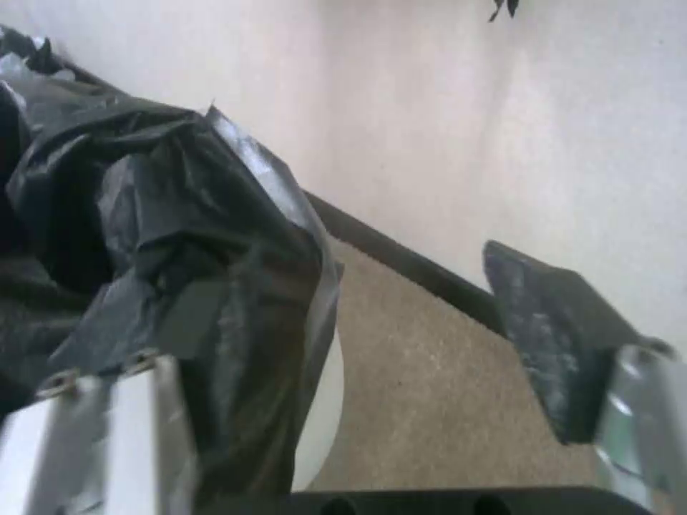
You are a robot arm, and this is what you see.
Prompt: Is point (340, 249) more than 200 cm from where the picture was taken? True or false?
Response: False.

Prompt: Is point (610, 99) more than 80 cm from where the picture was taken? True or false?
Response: False.

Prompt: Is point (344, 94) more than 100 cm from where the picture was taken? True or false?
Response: False.

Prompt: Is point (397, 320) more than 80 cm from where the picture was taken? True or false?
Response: False.

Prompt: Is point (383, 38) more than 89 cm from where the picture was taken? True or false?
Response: False.

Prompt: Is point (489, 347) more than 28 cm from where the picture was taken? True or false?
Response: True.

